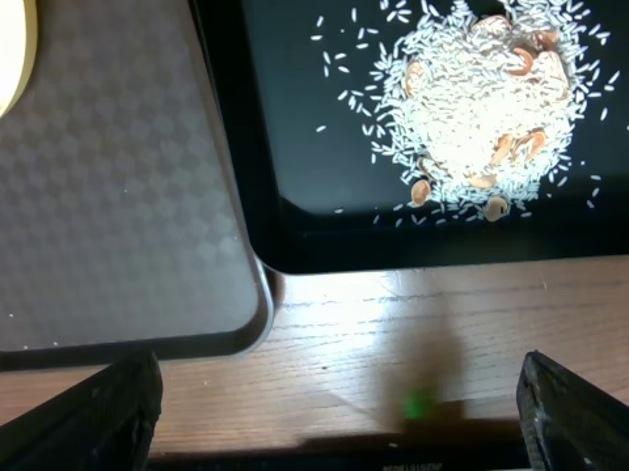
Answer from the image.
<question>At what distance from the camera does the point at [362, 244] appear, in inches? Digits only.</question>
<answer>10.5</answer>
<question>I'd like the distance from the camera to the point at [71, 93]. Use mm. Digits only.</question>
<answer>274</answer>
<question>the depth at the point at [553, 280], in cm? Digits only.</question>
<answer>26.6</answer>
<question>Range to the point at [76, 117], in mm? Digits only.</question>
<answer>279</answer>
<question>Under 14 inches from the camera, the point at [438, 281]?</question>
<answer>yes</answer>
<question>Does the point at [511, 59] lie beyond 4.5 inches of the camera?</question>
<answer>yes</answer>
